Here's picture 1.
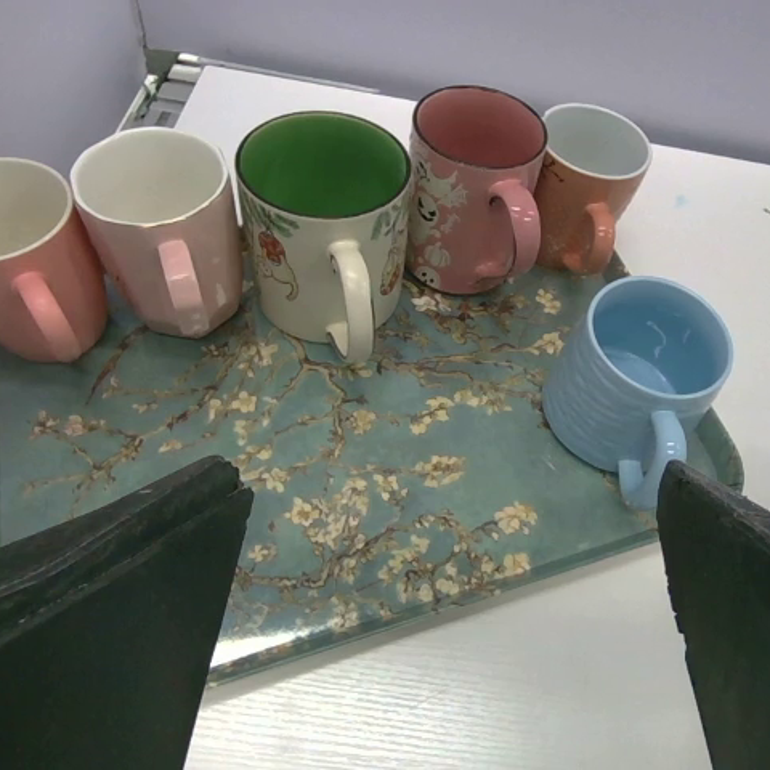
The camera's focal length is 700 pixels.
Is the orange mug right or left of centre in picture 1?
right

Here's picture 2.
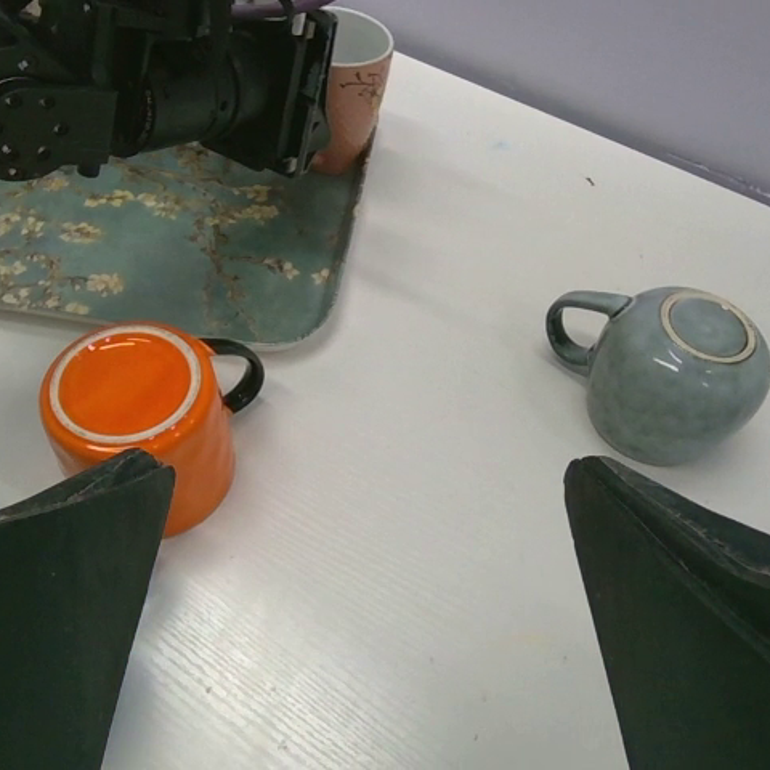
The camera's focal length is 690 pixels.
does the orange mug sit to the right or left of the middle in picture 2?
left

